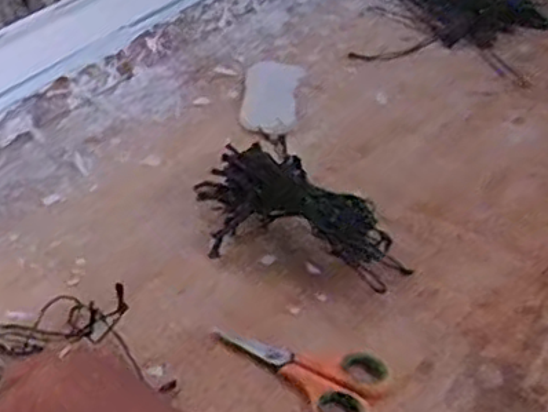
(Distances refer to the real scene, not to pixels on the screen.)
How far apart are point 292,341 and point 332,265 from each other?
73 mm

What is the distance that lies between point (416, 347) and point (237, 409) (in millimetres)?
127

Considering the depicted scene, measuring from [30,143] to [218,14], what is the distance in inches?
10.36

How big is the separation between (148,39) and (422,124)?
0.893ft

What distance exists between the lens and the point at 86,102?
0.761m

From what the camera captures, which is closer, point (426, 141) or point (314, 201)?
point (314, 201)

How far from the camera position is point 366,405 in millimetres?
519

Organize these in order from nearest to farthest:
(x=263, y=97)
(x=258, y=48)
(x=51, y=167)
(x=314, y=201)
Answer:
1. (x=314, y=201)
2. (x=51, y=167)
3. (x=263, y=97)
4. (x=258, y=48)

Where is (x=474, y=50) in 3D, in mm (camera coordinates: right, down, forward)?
(209, -163, 873)

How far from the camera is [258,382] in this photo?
20.93 inches

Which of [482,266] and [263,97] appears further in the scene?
[263,97]

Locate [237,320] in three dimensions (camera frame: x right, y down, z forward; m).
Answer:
(-0.025, 0.078, 0.571)

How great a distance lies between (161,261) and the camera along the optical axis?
613 millimetres

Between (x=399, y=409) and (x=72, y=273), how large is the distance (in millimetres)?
249

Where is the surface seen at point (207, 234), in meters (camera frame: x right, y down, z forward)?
(-0.051, 0.022, 0.626)

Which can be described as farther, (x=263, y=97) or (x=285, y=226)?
(x=263, y=97)

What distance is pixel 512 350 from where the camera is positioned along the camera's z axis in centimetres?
56.5

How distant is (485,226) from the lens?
2.141ft

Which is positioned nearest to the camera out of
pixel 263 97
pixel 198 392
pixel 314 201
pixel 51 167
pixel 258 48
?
pixel 198 392

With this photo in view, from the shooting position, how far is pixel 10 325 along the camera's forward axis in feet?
1.822

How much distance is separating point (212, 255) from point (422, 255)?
6.14 inches

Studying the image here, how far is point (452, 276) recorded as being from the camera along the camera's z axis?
61.1 cm

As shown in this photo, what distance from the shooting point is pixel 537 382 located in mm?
546
